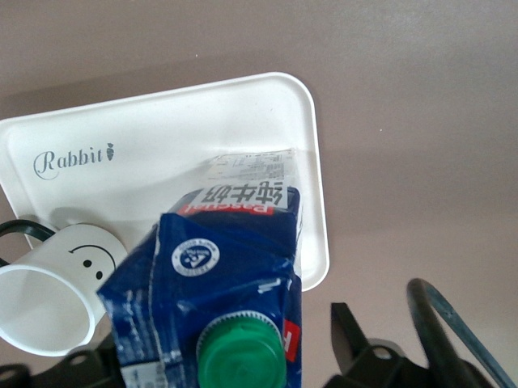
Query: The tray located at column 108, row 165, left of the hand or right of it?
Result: It's left for the tray located at column 108, row 165.
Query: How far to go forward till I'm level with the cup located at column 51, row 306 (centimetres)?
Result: It's 12.2cm.
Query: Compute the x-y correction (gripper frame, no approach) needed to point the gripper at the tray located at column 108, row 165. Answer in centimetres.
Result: The gripper should go 13.4cm left and 7.2cm up.
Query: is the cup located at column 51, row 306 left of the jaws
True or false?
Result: True.
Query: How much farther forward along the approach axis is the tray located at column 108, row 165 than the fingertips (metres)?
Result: Roughly 0.147m ahead of the tips.
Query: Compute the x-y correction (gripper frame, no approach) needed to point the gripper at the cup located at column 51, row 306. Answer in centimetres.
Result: It's 18.4cm left and 5.9cm down.
